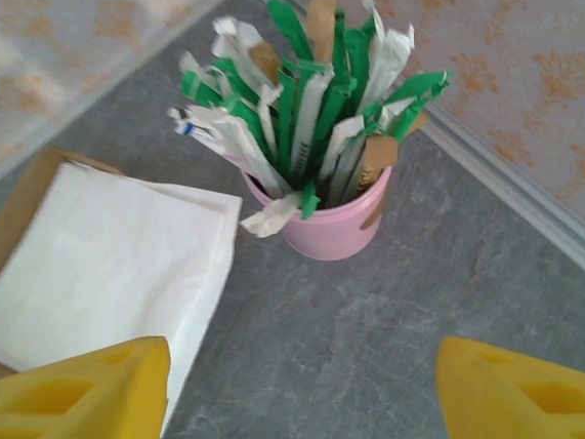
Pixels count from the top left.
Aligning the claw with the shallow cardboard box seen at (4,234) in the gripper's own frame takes 0.31 m left and 0.13 m down.
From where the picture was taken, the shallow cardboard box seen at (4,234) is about 0.40 m away.
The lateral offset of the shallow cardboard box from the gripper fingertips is 0.31 m left.
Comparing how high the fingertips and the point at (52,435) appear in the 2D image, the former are higher.
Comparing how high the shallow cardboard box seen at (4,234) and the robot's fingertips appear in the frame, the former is higher.
